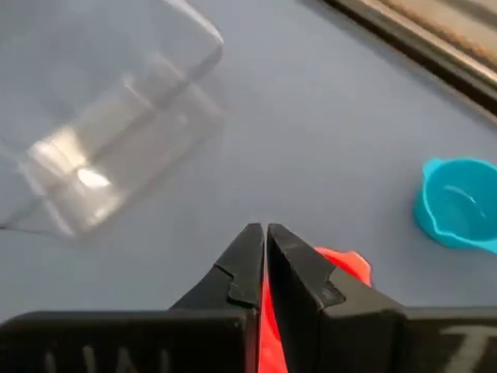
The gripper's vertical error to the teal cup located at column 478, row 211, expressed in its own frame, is 68 mm down.
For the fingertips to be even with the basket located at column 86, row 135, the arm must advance 285 mm.
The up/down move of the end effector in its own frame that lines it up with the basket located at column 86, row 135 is 27 mm down.
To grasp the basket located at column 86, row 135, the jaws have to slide left.
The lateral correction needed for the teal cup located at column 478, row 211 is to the right.
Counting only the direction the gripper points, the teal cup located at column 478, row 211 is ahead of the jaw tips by 166 mm.
